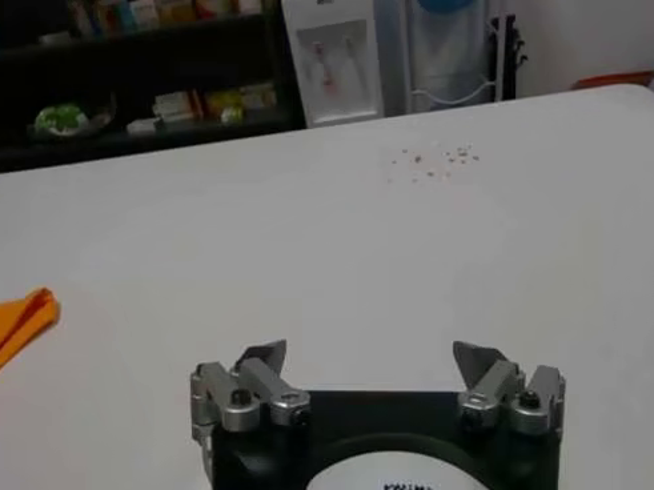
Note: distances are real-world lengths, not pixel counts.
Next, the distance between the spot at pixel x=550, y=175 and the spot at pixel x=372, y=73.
~48.8 in

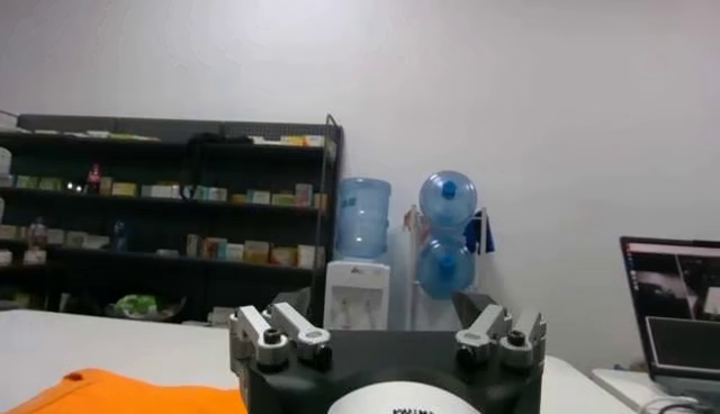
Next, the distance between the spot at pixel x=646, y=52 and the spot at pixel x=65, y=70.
~142.0 in

